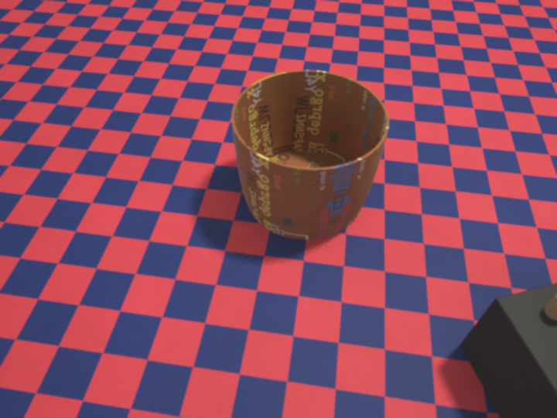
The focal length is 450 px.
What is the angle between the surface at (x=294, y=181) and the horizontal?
About 89°
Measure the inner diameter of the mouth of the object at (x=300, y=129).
About 9.1 cm
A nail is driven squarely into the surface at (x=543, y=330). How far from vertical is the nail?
About 0°
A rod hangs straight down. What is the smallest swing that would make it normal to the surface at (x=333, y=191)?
About 89°
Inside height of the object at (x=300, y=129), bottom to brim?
About 6.7 cm
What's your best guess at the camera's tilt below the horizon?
About 50°
